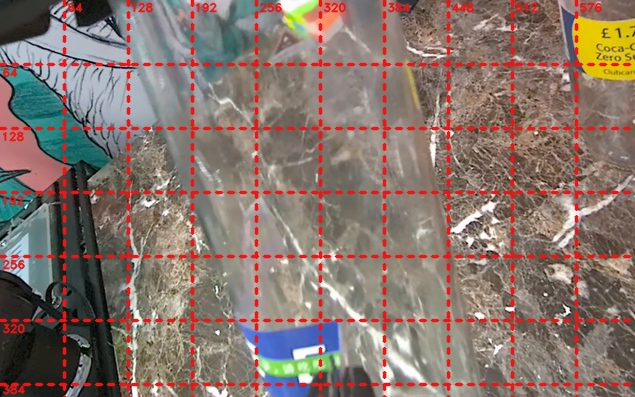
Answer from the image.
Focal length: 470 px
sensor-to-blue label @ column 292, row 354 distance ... 11 cm
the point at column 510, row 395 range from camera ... 30 cm
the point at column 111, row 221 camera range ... 58 cm
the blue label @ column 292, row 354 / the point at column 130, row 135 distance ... 66 cm
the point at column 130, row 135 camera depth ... 70 cm
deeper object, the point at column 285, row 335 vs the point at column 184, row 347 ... the point at column 184, row 347
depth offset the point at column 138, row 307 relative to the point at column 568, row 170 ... 14 cm
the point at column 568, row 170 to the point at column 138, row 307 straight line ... 40 cm
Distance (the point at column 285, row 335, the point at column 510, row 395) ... 24 cm
